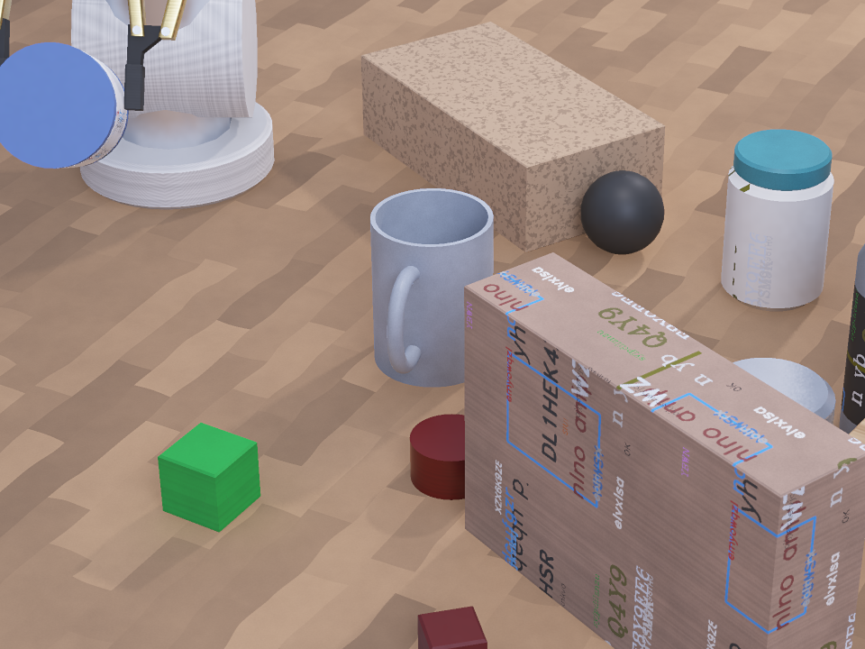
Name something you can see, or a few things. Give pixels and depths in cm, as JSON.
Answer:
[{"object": "box", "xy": [505, 128], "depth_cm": 142.2}, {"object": "ball", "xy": [622, 212], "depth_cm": 136.7}]

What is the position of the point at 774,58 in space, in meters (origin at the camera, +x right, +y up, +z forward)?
(0.279, 0.217, 1.679)

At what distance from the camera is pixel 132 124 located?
147.1 centimetres

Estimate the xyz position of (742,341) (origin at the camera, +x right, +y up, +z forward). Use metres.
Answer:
(0.197, -0.011, 1.307)

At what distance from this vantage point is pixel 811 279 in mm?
1326

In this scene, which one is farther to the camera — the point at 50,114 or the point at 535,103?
the point at 535,103

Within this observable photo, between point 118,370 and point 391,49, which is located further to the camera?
point 391,49

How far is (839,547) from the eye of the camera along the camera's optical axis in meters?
0.946

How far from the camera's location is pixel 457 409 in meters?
1.243

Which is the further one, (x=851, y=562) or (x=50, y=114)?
(x=50, y=114)

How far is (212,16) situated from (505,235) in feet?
0.828

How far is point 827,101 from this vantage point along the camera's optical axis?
63.31 inches

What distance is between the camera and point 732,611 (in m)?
0.957

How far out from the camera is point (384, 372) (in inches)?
50.33

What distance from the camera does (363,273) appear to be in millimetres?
1386

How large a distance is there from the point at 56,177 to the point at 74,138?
0.502 m

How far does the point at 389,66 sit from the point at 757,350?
1.249 ft

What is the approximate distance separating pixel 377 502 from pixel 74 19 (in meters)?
0.458
